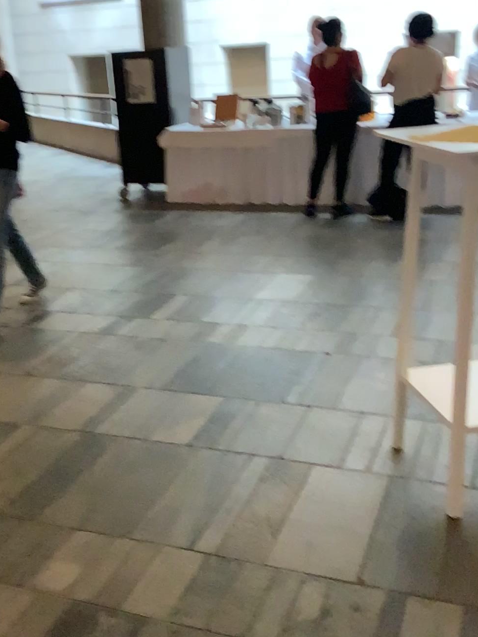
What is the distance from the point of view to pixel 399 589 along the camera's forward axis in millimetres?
2250

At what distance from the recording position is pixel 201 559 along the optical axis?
7.91 feet

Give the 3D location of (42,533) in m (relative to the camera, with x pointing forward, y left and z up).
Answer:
(2.57, 0.64, -0.71)

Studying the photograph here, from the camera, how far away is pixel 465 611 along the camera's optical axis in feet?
7.07

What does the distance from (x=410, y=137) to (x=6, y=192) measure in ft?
9.26

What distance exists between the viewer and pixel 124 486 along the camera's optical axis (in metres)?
2.82

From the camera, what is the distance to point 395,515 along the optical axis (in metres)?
2.58

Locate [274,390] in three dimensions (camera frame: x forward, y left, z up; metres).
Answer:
(3.50, -0.16, -0.32)

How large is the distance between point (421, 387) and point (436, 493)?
362mm

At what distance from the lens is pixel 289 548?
2.45 meters

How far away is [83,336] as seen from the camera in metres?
4.29

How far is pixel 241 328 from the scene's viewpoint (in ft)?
14.1

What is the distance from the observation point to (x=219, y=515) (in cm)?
263

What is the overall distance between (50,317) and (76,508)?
2.08 metres

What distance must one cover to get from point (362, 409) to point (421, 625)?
4.12 feet

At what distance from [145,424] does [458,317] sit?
142cm

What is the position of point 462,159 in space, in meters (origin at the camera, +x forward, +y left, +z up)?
(2.23, -0.63, 0.45)
